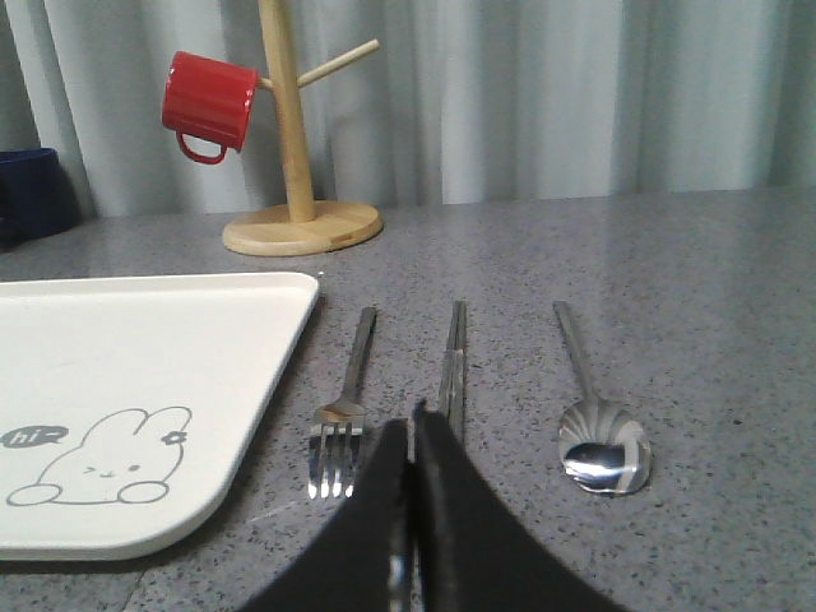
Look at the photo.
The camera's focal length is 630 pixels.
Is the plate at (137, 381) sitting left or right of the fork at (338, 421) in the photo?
left
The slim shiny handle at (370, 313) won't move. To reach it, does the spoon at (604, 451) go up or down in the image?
up
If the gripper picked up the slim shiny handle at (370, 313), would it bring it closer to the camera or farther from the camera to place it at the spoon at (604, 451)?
closer
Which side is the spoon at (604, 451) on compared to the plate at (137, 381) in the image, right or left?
right
